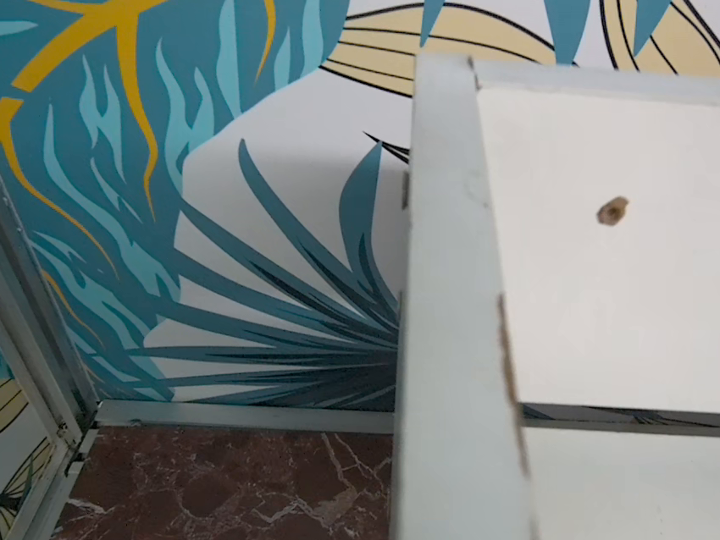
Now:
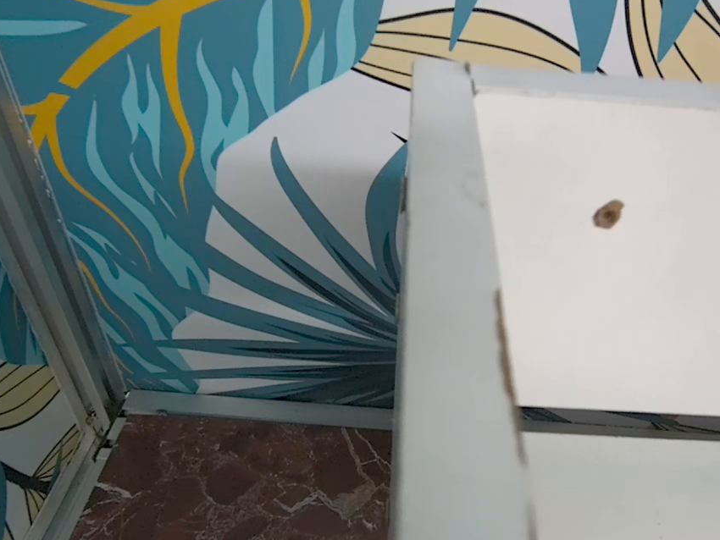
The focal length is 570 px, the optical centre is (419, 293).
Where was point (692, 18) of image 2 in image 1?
[668, 10]
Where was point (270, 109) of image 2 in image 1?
[236, 110]
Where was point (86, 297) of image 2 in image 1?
[52, 307]
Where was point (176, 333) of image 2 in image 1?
[148, 341]
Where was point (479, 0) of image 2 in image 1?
out of view
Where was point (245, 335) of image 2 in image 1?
[219, 341]
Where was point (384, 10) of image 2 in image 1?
[351, 6]
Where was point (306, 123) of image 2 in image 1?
[274, 124]
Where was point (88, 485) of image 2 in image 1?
[59, 501]
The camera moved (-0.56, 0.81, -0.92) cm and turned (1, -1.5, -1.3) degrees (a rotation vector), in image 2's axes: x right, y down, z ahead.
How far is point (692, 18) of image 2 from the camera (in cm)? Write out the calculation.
In image 1: (668, 10)
Lens distortion: small, but non-square pixels can throw off triangulation
Estimated depth ≈ 32.3 cm
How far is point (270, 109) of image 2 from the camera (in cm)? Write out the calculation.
In image 1: (236, 110)
Lens distortion: small, but non-square pixels can throw off triangulation
Estimated depth ≈ 35.8 cm
